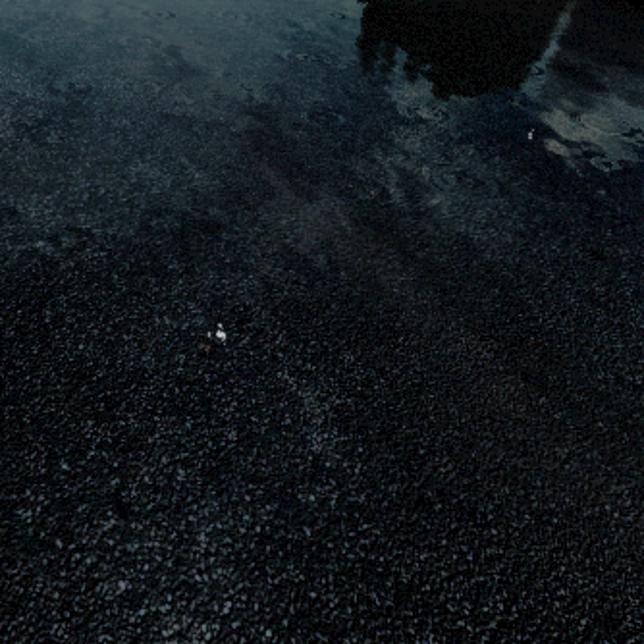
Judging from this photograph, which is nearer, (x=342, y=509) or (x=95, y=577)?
(x=95, y=577)

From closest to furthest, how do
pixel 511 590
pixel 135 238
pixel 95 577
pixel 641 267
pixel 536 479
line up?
pixel 95 577 < pixel 511 590 < pixel 536 479 < pixel 135 238 < pixel 641 267

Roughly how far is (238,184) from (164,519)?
1.53m

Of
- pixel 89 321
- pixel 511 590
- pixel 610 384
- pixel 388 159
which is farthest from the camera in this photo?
pixel 388 159

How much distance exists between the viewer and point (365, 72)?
3.79 meters

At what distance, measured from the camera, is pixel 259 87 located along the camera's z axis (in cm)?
331

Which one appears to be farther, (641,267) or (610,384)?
(641,267)

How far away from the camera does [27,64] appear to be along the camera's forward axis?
307 cm

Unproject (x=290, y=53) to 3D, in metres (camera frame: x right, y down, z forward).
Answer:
(-0.23, -1.65, 3.88)

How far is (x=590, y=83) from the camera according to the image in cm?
427

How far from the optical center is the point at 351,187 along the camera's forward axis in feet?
8.39

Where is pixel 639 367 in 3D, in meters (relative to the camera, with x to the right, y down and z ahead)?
(0.89, 0.14, 1.95)

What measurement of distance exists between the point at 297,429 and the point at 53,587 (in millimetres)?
652

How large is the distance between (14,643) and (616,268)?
2.22 m

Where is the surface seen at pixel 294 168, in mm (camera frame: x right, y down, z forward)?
(-136, -634, 2609)

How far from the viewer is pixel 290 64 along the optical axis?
370cm

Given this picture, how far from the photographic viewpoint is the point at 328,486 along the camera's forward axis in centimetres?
137

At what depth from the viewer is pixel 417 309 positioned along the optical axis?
1.97 meters

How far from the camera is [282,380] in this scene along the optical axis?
1.61m

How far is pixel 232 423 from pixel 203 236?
843mm

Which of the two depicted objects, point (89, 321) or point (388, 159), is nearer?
point (89, 321)

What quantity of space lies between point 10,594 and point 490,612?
0.90 m

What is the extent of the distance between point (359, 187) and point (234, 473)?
5.05ft
